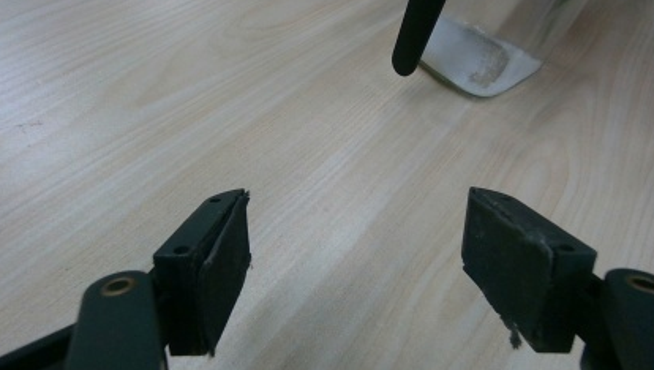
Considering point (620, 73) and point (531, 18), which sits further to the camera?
point (531, 18)

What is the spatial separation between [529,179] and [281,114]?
12.9cm

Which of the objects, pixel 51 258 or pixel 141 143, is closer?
pixel 51 258

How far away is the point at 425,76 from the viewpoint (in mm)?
209

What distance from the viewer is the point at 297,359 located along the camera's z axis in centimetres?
11.6

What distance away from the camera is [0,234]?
13.4cm

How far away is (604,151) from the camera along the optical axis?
182mm

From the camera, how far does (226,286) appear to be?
7.9 cm

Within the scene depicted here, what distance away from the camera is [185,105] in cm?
18.2

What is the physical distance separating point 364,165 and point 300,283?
0.07 m

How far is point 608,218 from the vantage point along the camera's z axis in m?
0.16

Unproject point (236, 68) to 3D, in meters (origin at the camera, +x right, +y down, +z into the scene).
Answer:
(-0.053, -0.068, 0.202)

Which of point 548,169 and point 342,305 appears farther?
point 548,169

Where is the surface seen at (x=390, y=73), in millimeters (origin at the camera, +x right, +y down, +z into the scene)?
(39, -68, 209)

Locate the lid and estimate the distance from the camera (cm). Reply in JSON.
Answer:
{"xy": [419, 32], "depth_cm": 16.1}

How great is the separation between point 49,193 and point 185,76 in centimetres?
9.0

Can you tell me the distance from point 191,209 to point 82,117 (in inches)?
3.26

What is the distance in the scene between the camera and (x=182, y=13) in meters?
0.23
